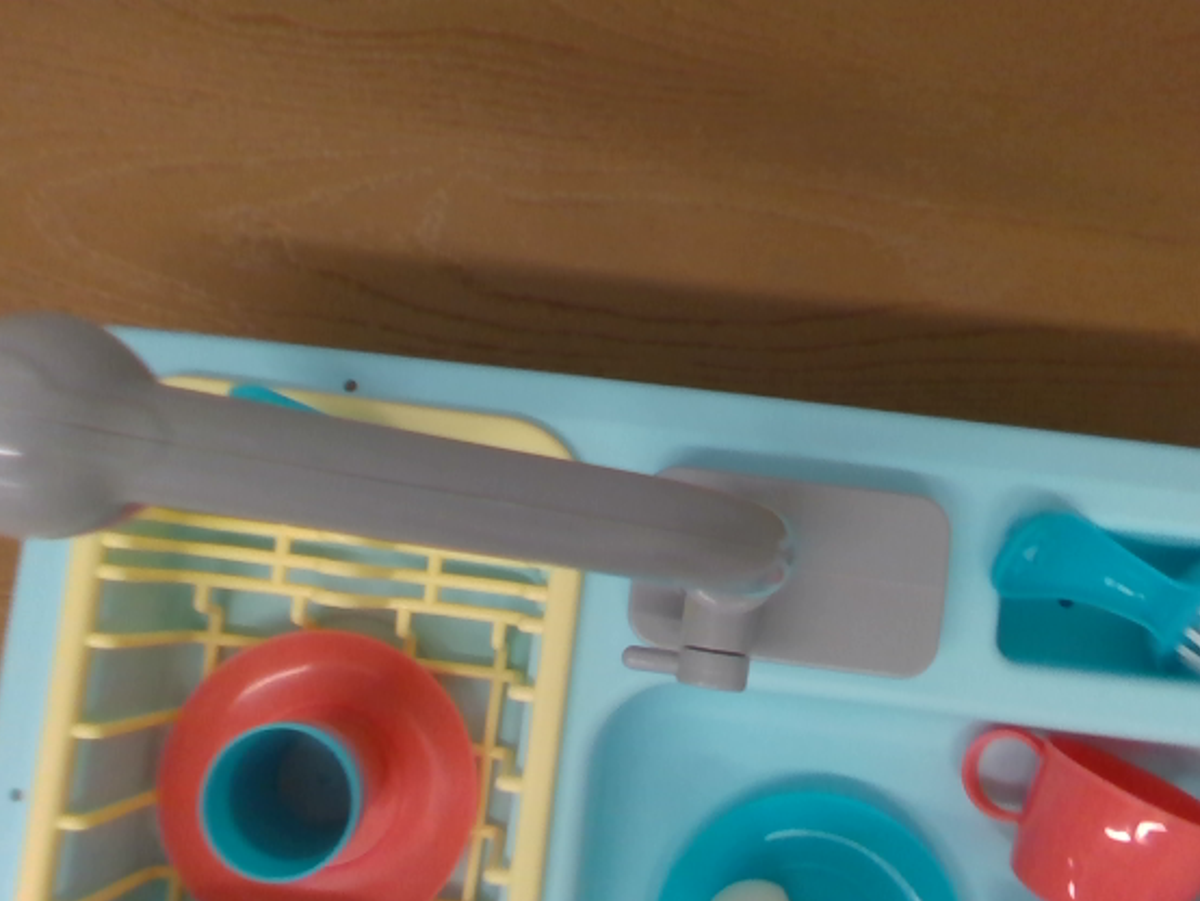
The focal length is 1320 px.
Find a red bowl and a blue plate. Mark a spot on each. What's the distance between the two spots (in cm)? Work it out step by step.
Red bowl: at (345, 685), depth ≈ 41.5 cm
Blue plate: at (871, 893), depth ≈ 41.5 cm
Offset in the image plane ≈ 17.7 cm
Depth offset = 41.5 - 41.5 = 0.0 cm
Total distance = sqrt(offset in the image plane^2 + depth offset^2) = sqrt(17.7^2 + 0.0^2) = 17.7 cm
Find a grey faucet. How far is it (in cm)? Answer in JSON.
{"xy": [48, 432], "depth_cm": 17.9}
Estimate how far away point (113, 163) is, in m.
0.486
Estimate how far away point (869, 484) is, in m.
0.369
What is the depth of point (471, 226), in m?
0.479
